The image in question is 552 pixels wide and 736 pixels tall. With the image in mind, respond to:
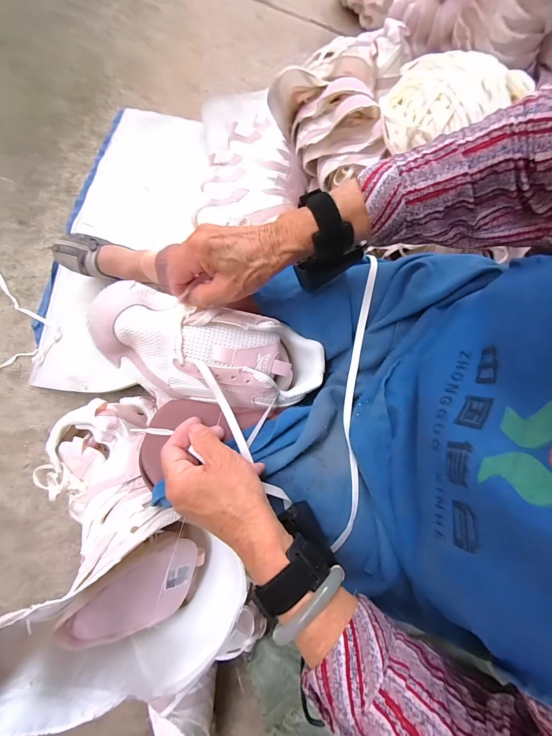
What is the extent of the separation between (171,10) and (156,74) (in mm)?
247

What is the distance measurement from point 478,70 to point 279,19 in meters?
0.860

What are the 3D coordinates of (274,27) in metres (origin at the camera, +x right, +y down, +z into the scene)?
(-0.005, -1.046, 0.982)

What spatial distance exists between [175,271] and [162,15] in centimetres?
121.6

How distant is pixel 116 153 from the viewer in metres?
0.857

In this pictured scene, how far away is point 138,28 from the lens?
0.967 m

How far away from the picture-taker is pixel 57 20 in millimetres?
973

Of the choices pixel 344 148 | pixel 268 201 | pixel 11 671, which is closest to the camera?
pixel 11 671

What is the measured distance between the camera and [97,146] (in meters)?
0.853

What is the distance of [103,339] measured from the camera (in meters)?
0.317

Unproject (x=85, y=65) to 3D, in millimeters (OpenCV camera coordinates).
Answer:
(-554, -879, 928)

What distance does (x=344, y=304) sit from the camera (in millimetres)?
367

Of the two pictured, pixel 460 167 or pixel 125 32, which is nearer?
pixel 460 167

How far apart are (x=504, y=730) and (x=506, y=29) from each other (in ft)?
3.714

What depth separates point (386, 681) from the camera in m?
0.195

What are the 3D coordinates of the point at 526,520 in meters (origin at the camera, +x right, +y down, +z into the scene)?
(0.135, 0.082, 0.173)

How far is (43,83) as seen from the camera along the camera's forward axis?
91.7 cm

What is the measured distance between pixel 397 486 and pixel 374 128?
0.565 metres

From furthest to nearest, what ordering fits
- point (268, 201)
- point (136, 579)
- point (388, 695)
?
point (268, 201) > point (136, 579) > point (388, 695)

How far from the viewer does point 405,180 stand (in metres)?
0.254

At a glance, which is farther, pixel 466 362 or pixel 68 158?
pixel 68 158

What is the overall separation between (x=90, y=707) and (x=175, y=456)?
0.194 m

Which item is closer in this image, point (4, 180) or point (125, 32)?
point (4, 180)
